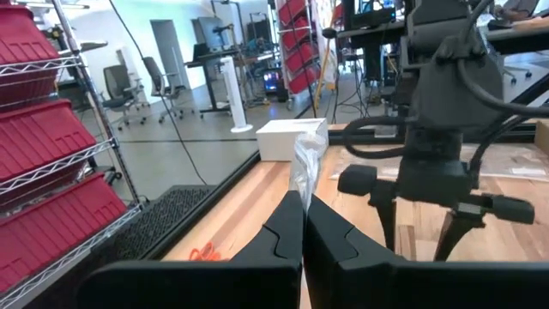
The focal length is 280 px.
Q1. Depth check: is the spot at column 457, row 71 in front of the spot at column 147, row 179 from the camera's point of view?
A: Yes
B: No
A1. A

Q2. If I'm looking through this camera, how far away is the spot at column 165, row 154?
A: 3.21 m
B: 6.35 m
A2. A

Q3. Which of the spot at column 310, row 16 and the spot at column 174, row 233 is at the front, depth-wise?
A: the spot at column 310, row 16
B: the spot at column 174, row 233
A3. B

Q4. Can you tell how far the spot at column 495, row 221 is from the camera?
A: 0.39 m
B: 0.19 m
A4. A

